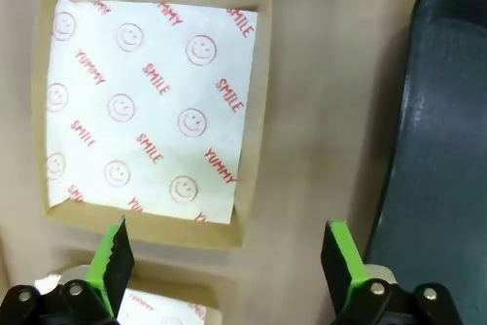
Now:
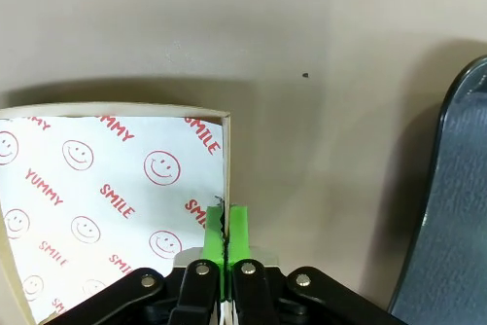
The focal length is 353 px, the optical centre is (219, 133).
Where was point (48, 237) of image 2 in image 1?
[82, 116]
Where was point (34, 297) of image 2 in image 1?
[54, 177]
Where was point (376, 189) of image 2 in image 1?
[357, 88]
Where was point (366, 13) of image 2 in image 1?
out of view
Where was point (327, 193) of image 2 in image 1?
[316, 87]
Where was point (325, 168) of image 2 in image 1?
[314, 66]
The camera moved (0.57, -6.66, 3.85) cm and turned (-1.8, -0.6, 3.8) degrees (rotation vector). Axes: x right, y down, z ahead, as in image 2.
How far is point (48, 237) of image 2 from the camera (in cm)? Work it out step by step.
Same point in image 1: (82, 116)
Lens distortion: too large to triangulate
Estimated depth ≈ 16.6 cm
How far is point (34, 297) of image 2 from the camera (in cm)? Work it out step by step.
Same point in image 1: (54, 177)
Lens distortion: too large to triangulate
Estimated depth ≈ 17.4 cm
